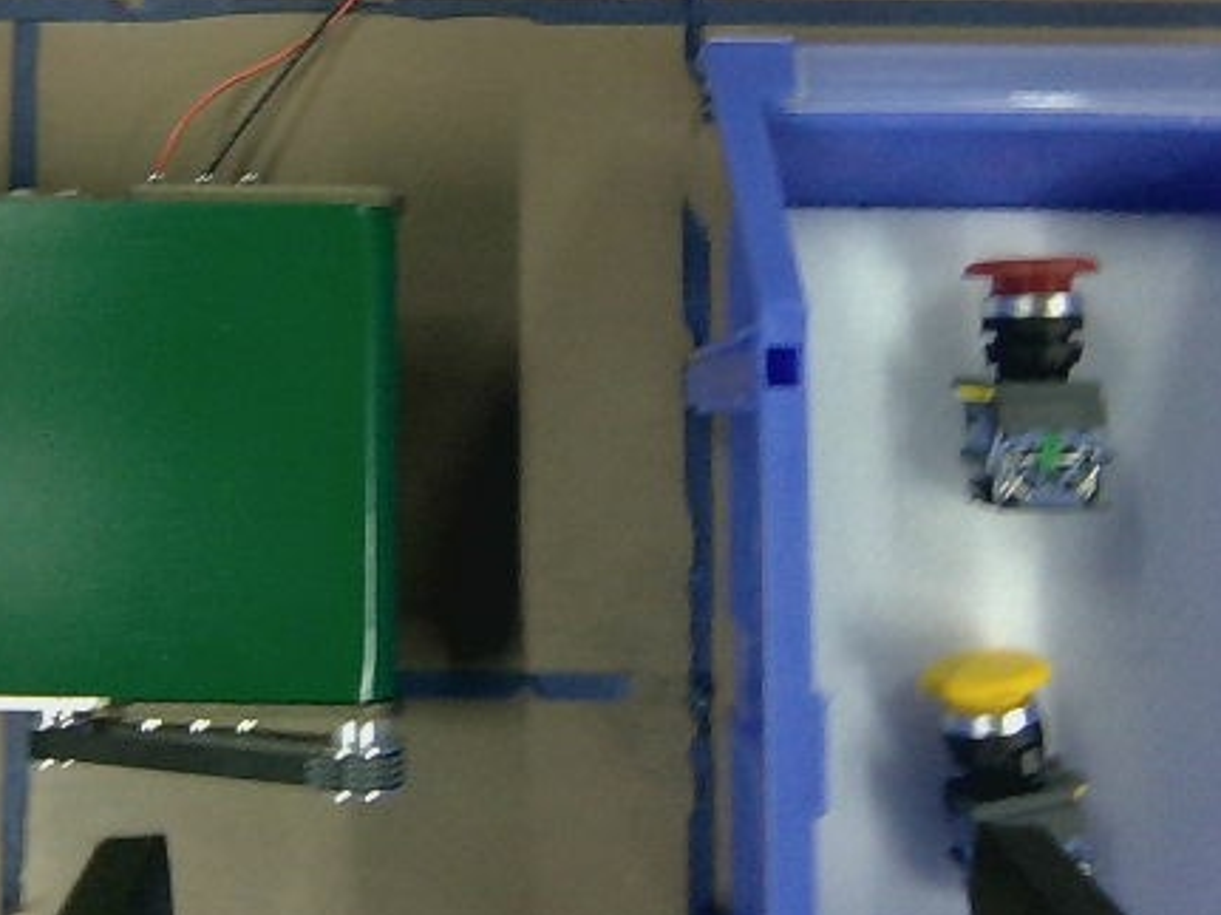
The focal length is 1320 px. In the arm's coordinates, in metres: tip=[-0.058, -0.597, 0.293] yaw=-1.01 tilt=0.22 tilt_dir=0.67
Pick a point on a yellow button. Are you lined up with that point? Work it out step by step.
Yellow button: pixel (1001, 678)
Where the gripper would land: (528, 644)
Error right in the picture ≈ 0.142 m
Error up in the picture ≈ -0.008 m
Picture right, in the arm's axes = (cos(yaw), sin(yaw)) = (cos(-1.01), sin(-1.01)) = (0.532, -0.847)
Picture up, in the arm's axes = (-sin(yaw), cos(yaw)) = (0.847, 0.532)
Move = error right × picture right + error up × picture up = 0.142 × (0.532, -0.847) + (-0.008) × (0.847, 0.532) = (0.069, -0.125) m
Goal = tip + move = (-0.058, -0.597) + (0.069, -0.125) = (0.011, -0.722) m
Length of the move = √(0.069² + (-0.125)²) = 0.143 m
Lined up (within 0.02 m)? 0.143 ≥ 0.02, so no
